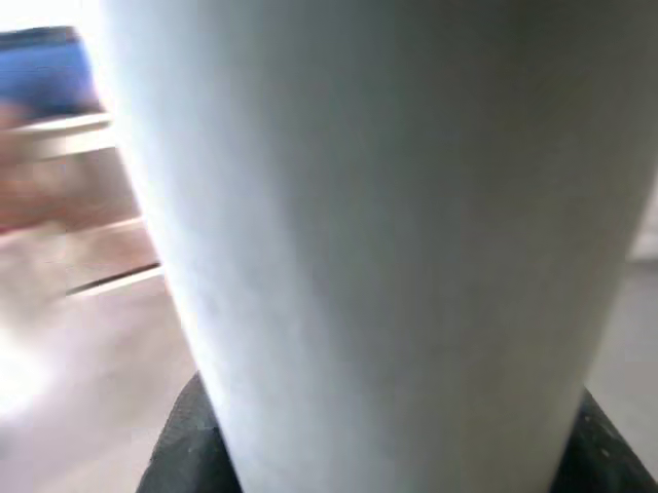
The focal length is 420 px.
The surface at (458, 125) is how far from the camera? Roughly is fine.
6 centimeters from the camera.
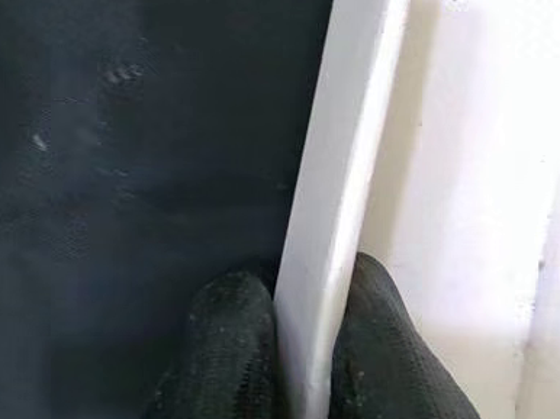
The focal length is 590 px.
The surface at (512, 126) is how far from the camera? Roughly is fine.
14 centimeters from the camera.
